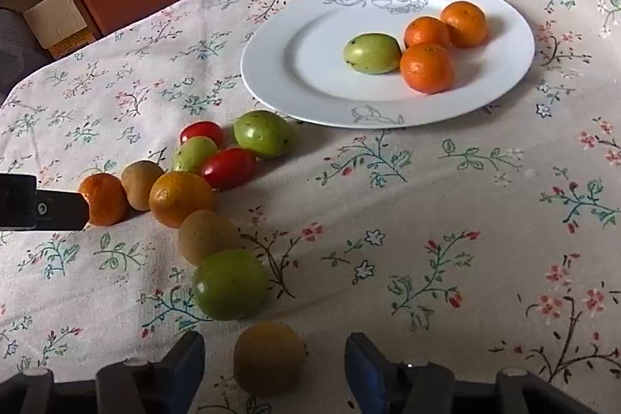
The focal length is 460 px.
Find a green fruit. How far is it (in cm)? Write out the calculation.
Location: (228, 281)
Opposite edges: (192, 291), (267, 278)
Span in pixels = sqrt((267 - 192)**2 + (291 - 278)**2) = 76 px
Actual span ~ 3.2 cm
Distance = focal length * actual span / span in pixels = 460 * 3.2 / 76 = 19.4 cm
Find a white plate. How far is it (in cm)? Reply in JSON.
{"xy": [293, 67], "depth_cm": 30.1}
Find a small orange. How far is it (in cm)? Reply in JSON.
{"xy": [463, 18], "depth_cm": 25.2}
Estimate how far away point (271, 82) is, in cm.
28.5
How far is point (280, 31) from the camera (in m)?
0.329
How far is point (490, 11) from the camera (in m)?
0.276
